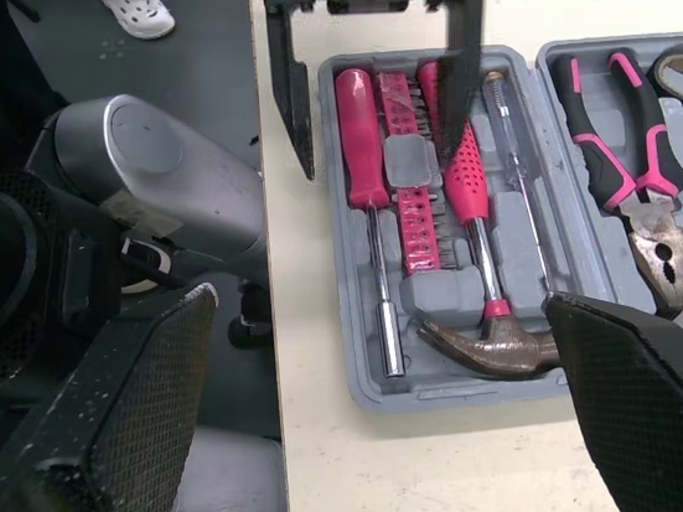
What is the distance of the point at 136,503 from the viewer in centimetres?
6.5

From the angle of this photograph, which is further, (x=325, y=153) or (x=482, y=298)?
(x=325, y=153)

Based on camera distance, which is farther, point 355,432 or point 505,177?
point 505,177

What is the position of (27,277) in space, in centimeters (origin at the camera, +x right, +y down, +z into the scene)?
(-16.3, 1.1, 25.1)

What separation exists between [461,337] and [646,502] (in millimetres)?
151

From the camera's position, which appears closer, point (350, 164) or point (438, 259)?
point (438, 259)

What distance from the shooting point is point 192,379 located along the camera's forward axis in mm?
88

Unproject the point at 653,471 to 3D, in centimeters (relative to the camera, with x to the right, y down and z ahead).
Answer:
(4.4, 3.1, 6.7)

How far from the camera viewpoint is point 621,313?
0.078m

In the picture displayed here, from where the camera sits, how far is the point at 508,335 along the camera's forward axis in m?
0.216

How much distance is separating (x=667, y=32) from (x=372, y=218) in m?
0.212

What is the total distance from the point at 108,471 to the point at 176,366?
2.3cm

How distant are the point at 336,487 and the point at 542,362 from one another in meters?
0.106

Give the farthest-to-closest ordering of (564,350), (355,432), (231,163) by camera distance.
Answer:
(231,163), (355,432), (564,350)

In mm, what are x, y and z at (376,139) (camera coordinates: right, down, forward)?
(18, -62, 261)

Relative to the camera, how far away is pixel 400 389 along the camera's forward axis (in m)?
0.217

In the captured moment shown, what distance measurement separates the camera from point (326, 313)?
24.1cm

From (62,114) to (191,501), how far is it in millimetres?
275

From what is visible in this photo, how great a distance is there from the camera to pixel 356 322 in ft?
0.730

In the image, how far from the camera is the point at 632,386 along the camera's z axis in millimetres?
71

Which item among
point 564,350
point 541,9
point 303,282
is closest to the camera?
point 564,350

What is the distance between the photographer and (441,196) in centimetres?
25.6

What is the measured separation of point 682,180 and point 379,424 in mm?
196
